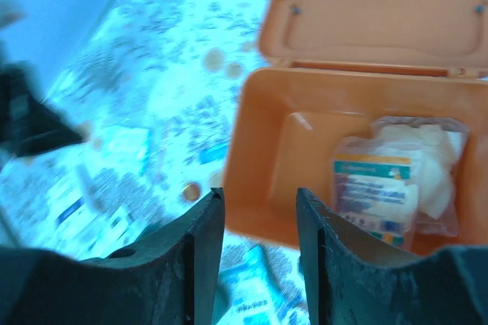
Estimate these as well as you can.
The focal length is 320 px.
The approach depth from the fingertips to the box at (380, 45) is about 7.2 inches.
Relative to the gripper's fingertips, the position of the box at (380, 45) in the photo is higher.
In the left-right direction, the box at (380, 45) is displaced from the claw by 4.3 inches to the right.
